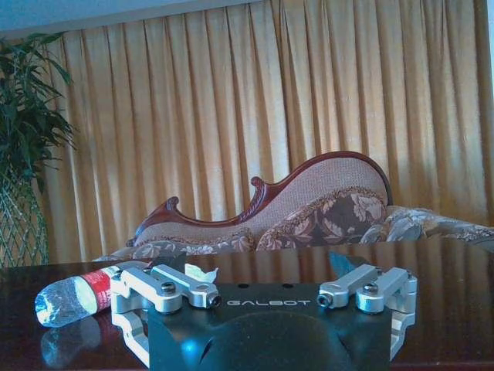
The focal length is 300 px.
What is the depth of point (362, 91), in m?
2.38
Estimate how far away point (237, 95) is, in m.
2.45
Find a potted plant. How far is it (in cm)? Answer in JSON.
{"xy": [33, 127], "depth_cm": 189.3}
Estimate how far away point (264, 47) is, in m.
2.40
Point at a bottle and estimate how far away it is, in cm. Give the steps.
Pixel: (74, 297)
Opposite edges: (85, 274), (99, 311)
Span in pixels = √((99 − 85)² + (311 − 274)²) = 40 px
Physical span ≈ 6.1 cm
Distance from the camera = focal length × physical span / span in pixels = 300 × 6.1 / 40 = 45.8 cm
